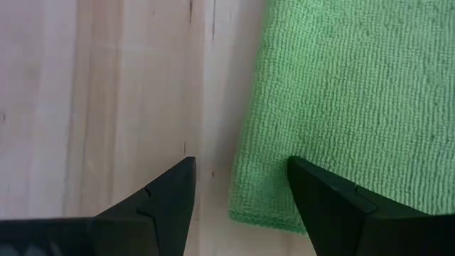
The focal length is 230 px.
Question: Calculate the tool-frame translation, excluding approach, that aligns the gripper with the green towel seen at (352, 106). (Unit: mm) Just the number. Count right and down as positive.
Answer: (+48, -27)

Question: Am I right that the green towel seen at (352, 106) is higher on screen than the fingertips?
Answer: yes

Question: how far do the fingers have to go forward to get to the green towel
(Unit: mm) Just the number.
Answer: 7

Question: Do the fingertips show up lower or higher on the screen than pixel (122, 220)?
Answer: higher

